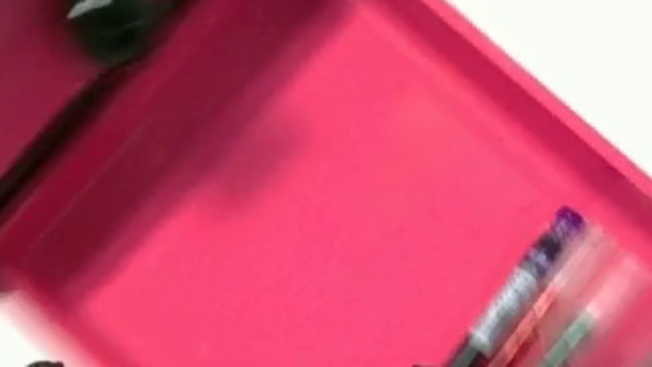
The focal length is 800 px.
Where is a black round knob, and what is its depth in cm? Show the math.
Position in the image: (106, 9)
Edge pixels: (66, 18), (155, 18)
Size in the image = 155 − 66 = 89 px
Physical size ≈ 2.5 cm
Distance = focal length × physical size / size in the image = 800 × 2.5 / 89 = 22.5 cm
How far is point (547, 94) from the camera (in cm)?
26.9
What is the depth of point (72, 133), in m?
0.27
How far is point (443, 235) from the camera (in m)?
0.29
